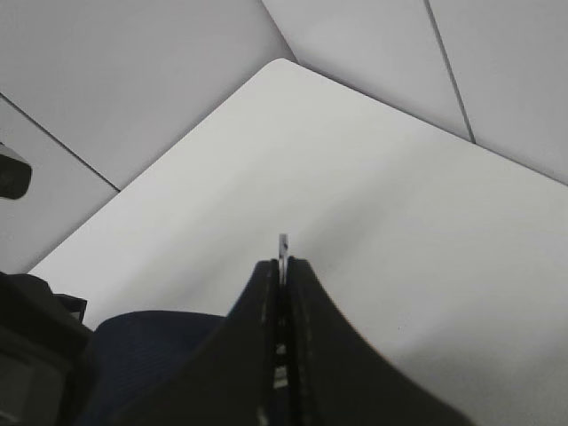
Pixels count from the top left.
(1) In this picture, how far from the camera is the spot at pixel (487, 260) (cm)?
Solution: about 31 cm
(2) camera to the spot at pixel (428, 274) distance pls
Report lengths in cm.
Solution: about 32 cm
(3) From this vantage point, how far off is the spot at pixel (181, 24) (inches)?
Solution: about 24 in
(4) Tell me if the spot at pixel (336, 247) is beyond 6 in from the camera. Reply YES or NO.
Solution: YES
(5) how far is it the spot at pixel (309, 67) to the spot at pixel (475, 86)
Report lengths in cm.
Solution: about 39 cm
